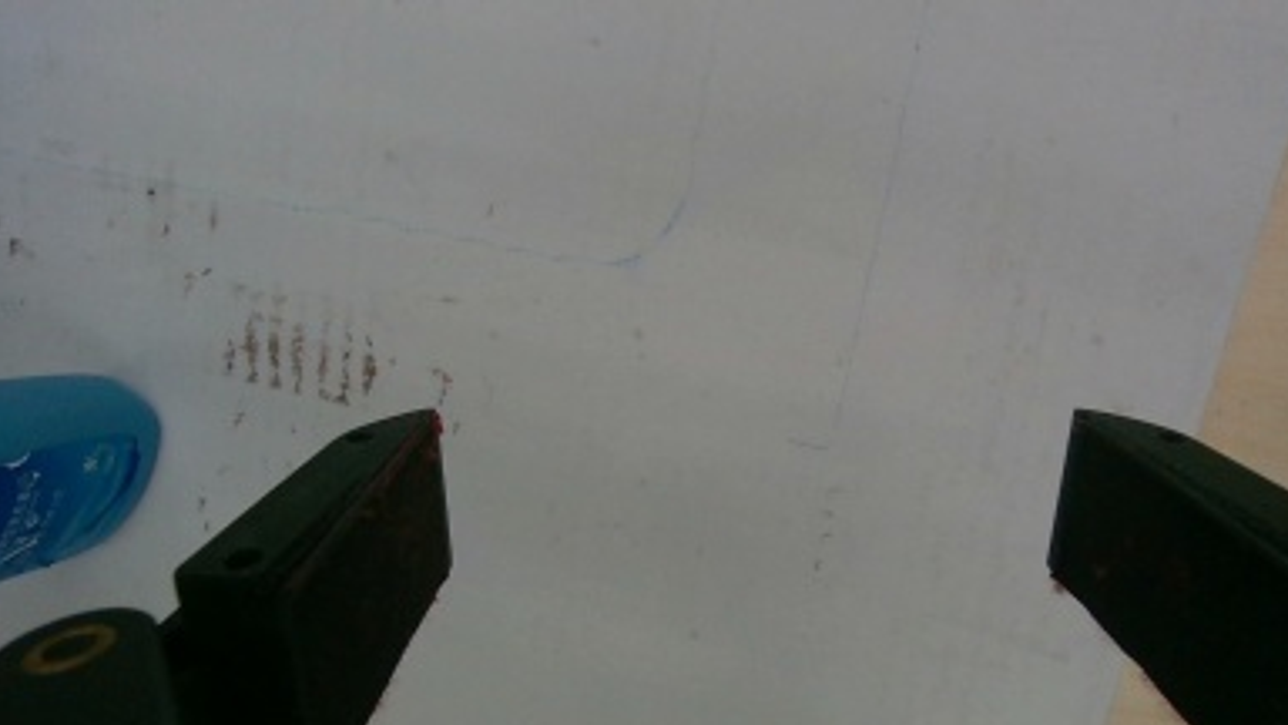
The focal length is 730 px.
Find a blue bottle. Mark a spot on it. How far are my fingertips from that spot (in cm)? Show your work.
Where the fingertips would meet: pixel (737, 445), depth ≈ 11.2 cm
Blue bottle: pixel (65, 427), depth ≈ 28.0 cm
Forward = object depth - fingertip depth = 28.0 - 11.2 = 16.8 cm
Right of the fingertips ≈ -24.7 cm
Down from the fingertips ≈ 0.3 cm
Straight-line distance = sqrt(forward^2 + right^2 + down^2) = sqrt(16.8^2 + (-24.7)^2 + 0.3^2) = 29.9 cm
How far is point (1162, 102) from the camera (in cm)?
22.9
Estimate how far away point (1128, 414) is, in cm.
24.8
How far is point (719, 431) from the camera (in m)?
0.269
